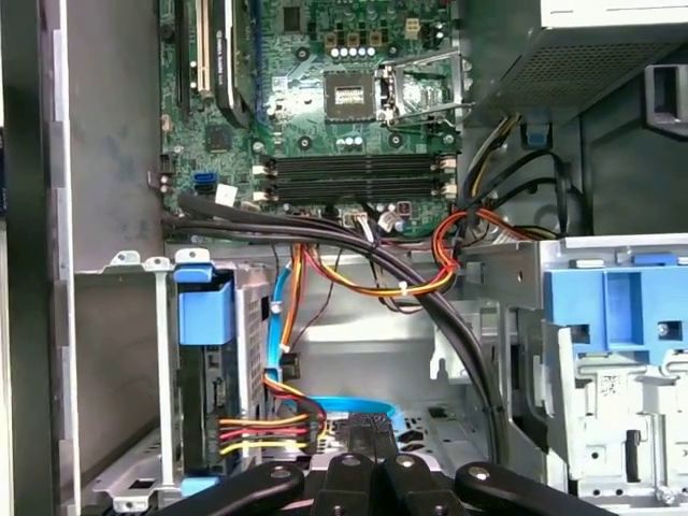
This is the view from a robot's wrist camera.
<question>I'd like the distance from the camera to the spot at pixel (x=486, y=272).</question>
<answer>289 mm</answer>
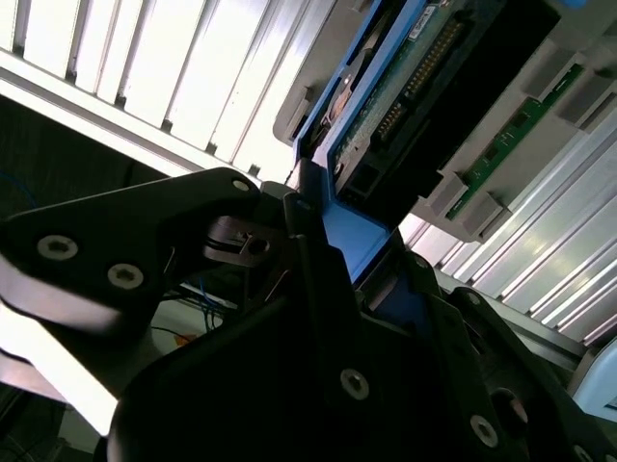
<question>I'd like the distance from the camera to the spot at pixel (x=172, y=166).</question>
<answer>329 mm</answer>
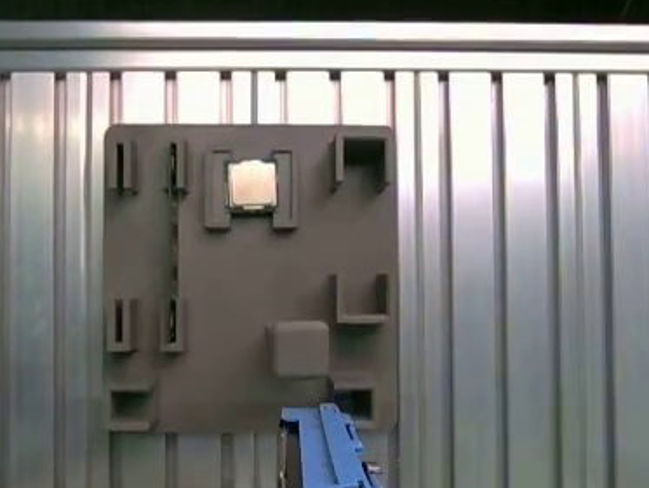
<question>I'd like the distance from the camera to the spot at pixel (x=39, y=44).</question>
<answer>494 mm</answer>
